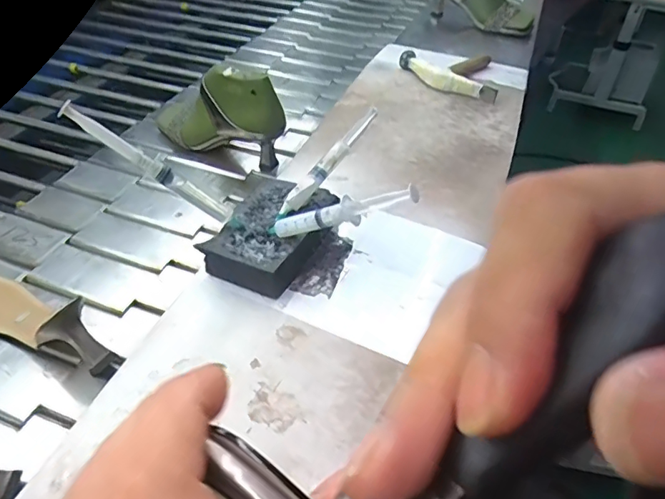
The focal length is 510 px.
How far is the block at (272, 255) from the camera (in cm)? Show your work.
Endpoints: (324, 189), (237, 286)
Physical span ≈ 12.5 cm
Apparent span = √((324 - 237)² + (286 - 189)²) = 130 px
Distance = focal length · physical span / apparent span = 510 · 12.5 / 130 = 49.0 cm
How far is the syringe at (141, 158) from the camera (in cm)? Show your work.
Endpoints: (61, 107), (228, 217)
Physical span ≈ 17.2 cm
Apparent span = √((228 - 61)² + (217 - 107)²) = 200 px
Distance = focal length · physical span / apparent span = 510 · 17.2 / 200 = 43.9 cm
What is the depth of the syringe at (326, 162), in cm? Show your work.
Endpoints: (377, 111), (277, 219)
Physical span ≈ 14.5 cm
Apparent span = √((377 - 277)² + (219 - 111)²) = 147 px
Distance = focal length · physical span / apparent span = 510 · 14.5 / 147 = 50.3 cm
